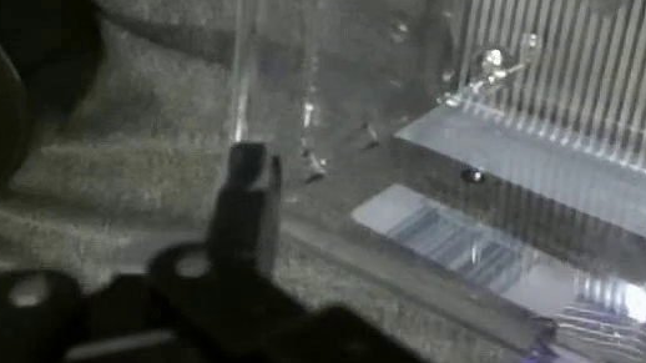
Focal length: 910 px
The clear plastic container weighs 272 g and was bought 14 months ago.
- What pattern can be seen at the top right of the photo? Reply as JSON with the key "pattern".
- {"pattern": "stripes"}
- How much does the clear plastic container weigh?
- 272 g
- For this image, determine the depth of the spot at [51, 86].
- 258 mm
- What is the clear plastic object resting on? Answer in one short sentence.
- It is resting on a greyish, fabric-like surface.
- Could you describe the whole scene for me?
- A dark gripper reaches in from the bottom left towards a clear, shiny plastic object that looks like a container. There is a pale label with dark bars on the right, and a striped area above it. The surface around it is greyish and looks like cloth, and the picture is dim and a little blurry.
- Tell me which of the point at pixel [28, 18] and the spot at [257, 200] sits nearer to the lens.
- the spot at [257, 200]
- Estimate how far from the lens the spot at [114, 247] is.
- 318 mm
